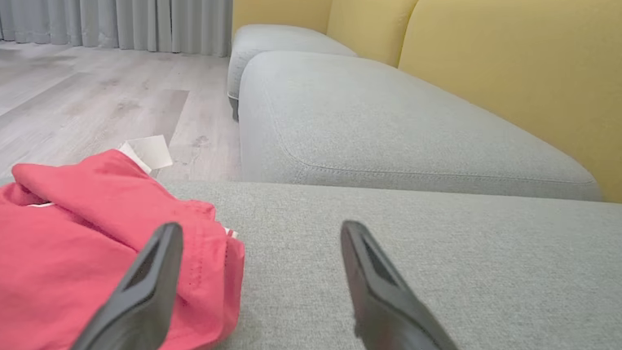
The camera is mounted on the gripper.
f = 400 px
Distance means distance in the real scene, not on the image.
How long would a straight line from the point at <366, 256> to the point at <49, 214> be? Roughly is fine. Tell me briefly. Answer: Approximately 18 cm.
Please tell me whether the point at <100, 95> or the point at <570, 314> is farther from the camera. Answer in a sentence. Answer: That's the point at <100, 95>.
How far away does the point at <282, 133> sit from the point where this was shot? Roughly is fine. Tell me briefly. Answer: Around 70 cm.
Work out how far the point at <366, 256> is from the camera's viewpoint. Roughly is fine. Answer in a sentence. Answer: It's about 9 cm away.
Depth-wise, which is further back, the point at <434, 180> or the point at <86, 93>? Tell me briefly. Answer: Looks like the point at <86, 93>.
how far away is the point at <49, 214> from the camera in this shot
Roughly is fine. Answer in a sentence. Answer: It's about 19 cm away.
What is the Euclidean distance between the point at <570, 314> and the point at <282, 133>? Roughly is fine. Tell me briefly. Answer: Looks like 51 cm.
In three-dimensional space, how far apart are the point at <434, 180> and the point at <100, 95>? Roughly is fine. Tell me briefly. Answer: About 188 cm.
